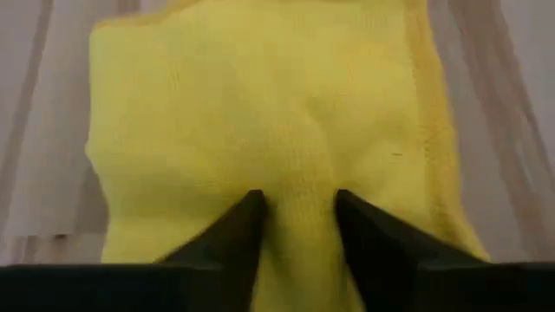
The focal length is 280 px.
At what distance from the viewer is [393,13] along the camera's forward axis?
0.128 metres

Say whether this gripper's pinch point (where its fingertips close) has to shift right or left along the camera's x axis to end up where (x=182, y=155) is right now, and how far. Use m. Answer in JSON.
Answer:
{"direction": "left", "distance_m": 0.047}

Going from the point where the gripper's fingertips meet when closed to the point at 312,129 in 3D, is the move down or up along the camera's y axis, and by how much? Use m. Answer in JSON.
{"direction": "up", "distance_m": 0.029}

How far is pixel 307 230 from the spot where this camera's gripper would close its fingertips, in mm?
12

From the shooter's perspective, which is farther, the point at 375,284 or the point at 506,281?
the point at 375,284

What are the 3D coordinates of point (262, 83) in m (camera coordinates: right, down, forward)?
(-0.006, -0.031, 0.116)

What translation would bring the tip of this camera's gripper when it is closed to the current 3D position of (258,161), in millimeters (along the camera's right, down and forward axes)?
(-17, -17, -1)

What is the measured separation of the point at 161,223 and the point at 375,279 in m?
0.079

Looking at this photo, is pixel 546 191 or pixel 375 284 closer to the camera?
pixel 375 284

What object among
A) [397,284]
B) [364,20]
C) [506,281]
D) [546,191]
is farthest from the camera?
[364,20]

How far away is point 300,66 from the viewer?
120mm

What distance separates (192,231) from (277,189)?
0.037 metres

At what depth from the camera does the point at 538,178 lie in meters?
0.105

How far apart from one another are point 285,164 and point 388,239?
0.048m

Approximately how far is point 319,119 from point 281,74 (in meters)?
0.025

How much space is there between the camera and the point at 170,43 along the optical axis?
4.79 inches

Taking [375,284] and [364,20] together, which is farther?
[364,20]

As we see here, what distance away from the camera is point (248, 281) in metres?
0.076

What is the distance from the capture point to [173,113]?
11.6 centimetres

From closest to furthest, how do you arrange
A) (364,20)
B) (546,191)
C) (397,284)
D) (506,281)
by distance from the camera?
(506,281)
(397,284)
(546,191)
(364,20)

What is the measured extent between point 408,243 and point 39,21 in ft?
0.604

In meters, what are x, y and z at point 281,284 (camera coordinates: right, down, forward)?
(0.002, 0.047, 0.102)

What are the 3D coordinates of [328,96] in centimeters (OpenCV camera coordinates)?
(2.1, -2.5, 11.4)

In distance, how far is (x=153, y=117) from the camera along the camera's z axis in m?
0.116

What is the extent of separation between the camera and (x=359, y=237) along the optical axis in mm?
84

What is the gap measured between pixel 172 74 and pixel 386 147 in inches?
3.75

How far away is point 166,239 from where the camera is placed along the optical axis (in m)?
0.107
